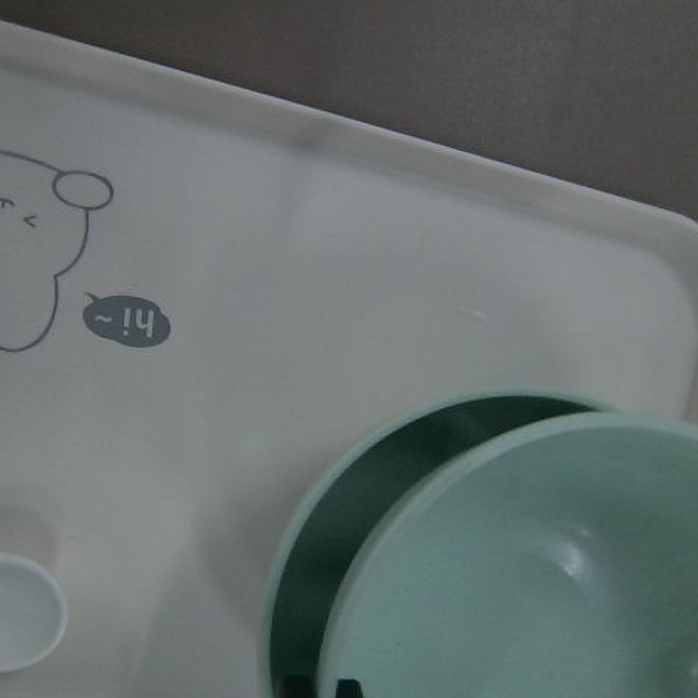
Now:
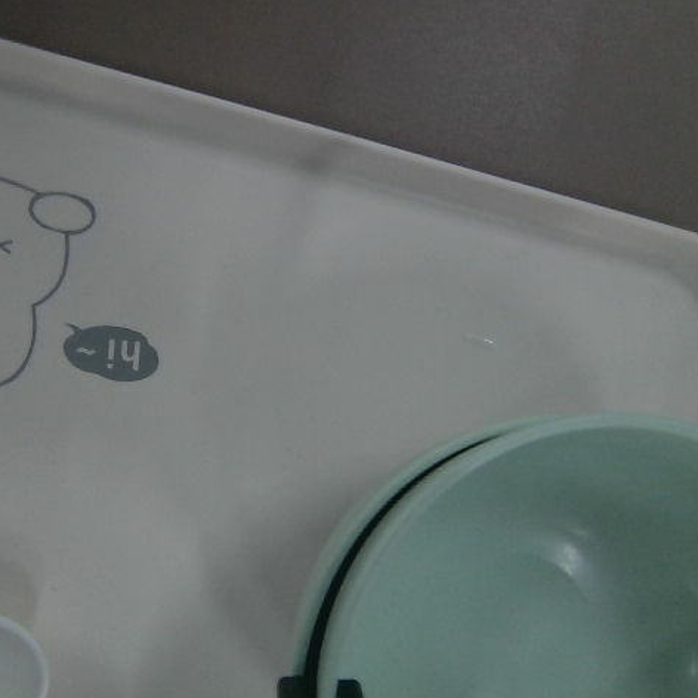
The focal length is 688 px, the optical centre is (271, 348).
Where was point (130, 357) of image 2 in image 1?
[145, 324]
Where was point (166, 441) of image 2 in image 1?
[176, 402]
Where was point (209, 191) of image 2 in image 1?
[218, 171]
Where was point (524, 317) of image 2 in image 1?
[513, 291]
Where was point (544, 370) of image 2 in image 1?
[532, 342]
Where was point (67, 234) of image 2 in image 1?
[87, 210]
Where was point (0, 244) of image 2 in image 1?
[26, 219]
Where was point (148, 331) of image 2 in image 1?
[161, 301]
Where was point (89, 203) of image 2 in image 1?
[107, 181]
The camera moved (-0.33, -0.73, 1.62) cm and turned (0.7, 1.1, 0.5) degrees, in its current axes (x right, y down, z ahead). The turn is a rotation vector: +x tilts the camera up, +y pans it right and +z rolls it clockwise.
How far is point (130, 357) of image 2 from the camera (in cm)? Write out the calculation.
Match in image 1: (145, 324)
Lens distortion: small
With the camera's turn undone = (145, 324) rotated by (-0.7, -1.1, -0.5) degrees = (131, 334)
Disparity in y = 334 - 357 = -23 px
Pixels from centre = 334 - 348 = -14 px
Depth = (focal length * move down - pixels from centre * move ahead) / disparity = (688 * (-0.73) - (-14) * 1.62) / (-23) = (-502.24 - (-22.68)) / (-23) = -479.56 / (-23) = 20.9 cm
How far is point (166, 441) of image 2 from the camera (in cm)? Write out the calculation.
Match in image 1: (176, 402)
Lens distortion: small
With the camera's turn undone = (176, 402) rotated by (-0.7, -1.1, -0.5) degrees = (163, 412)
Disparity in y = 412 - 441 = -29 px
Pixels from centre = 412 - 348 = 64 px
Depth = (focal length * move down - pixels from centre * move ahead) / disparity = (688 * (-0.73) - 64 * 1.62) / (-29) = (-502.24 - 103.68) / (-29) = -605.92 / (-29) = 20.9 cm
